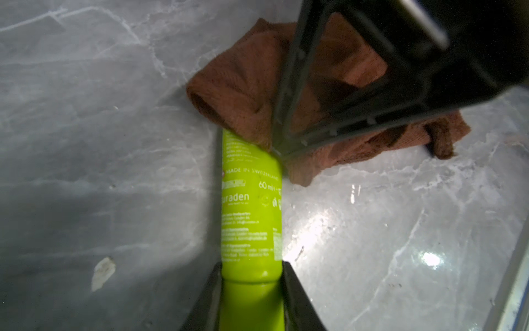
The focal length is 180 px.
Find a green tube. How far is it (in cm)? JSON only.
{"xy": [250, 232], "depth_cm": 8.7}
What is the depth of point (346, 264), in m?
0.115
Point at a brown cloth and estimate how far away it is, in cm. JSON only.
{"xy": [232, 90], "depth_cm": 10.2}
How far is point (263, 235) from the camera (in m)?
0.088
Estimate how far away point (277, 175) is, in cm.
10.3
